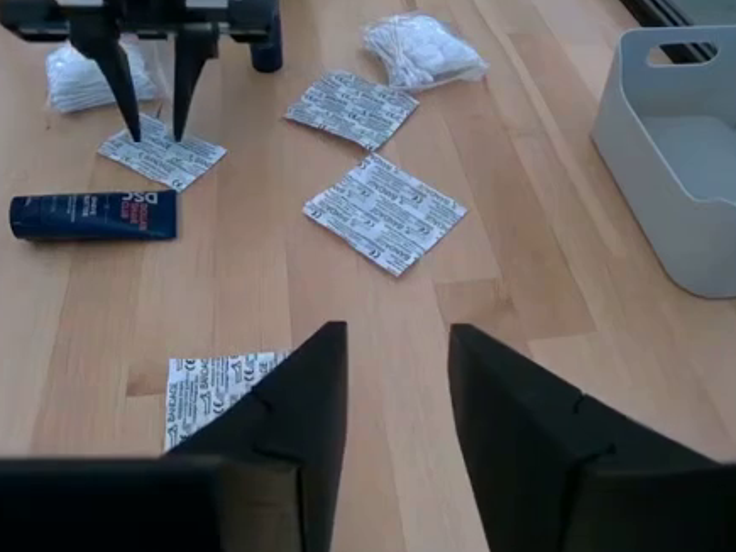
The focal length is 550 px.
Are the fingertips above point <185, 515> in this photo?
Yes
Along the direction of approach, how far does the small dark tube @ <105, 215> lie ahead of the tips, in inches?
Approximately 10.1 in
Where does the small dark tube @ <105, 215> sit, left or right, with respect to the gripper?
Left
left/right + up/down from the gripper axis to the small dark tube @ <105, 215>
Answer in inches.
6.9 in left, 1.9 in down
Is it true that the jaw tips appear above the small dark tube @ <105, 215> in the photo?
No
